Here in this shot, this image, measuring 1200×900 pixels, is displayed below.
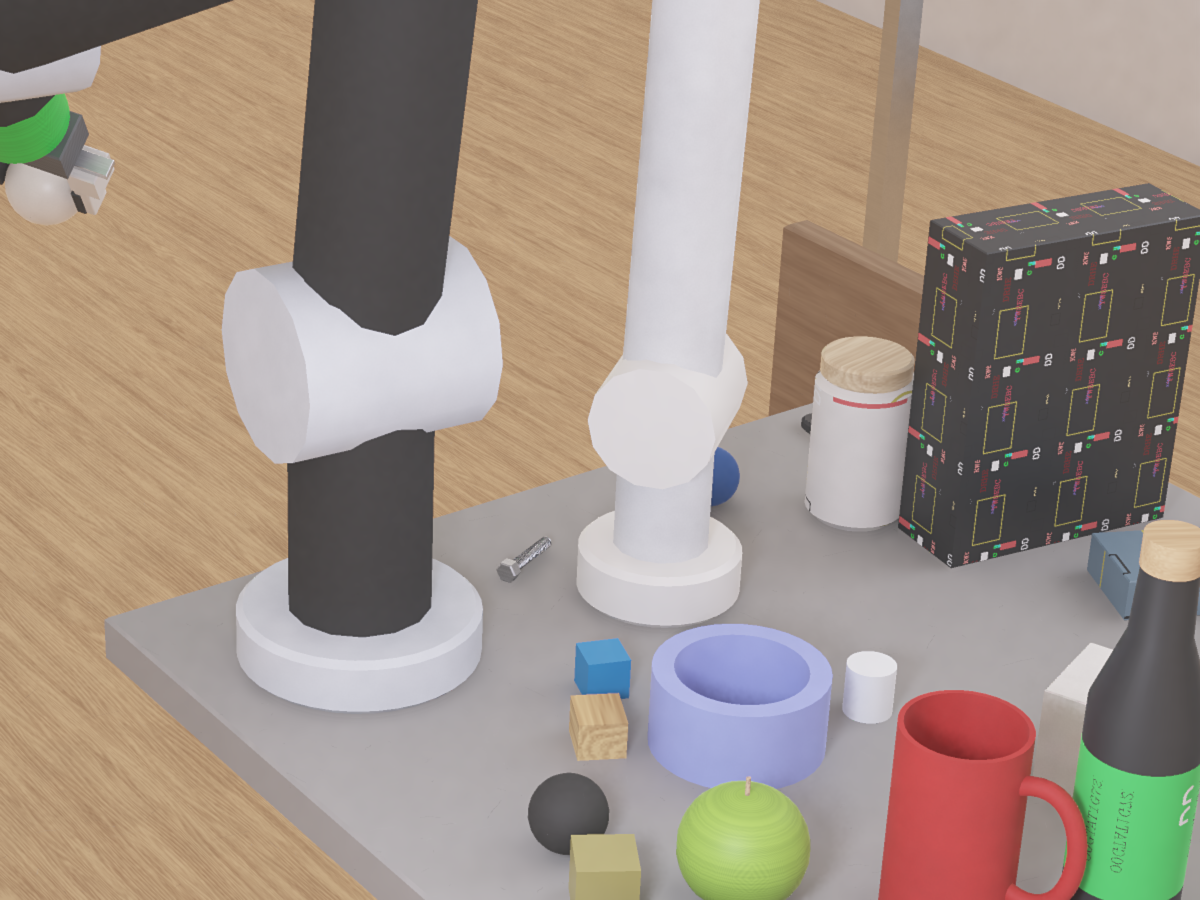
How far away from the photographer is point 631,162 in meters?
4.957

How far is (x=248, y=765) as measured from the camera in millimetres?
1515

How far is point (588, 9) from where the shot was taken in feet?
18.995

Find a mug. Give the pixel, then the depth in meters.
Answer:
[967,802], 1.321 meters

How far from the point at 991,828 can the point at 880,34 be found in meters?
4.535

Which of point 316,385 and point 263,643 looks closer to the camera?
point 316,385

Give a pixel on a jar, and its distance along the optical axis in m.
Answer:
(859, 433), 1.728 m

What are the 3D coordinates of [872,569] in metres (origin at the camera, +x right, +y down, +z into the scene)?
(0.173, 0.076, 1.720)

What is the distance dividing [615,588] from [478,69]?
386.3 cm

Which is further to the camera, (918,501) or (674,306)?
(918,501)

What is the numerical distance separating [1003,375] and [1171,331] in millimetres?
131

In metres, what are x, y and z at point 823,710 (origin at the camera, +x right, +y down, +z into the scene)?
(0.123, 0.143, 1.494)

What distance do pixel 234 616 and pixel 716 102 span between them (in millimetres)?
426

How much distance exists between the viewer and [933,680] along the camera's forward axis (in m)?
1.600

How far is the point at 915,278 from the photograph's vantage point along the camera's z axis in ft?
9.497

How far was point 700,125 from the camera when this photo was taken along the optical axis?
1517mm

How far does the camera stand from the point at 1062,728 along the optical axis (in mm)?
1478

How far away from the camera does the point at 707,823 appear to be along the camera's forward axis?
4.459 ft

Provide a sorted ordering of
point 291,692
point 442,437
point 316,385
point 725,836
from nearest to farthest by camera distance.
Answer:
point 725,836, point 316,385, point 291,692, point 442,437
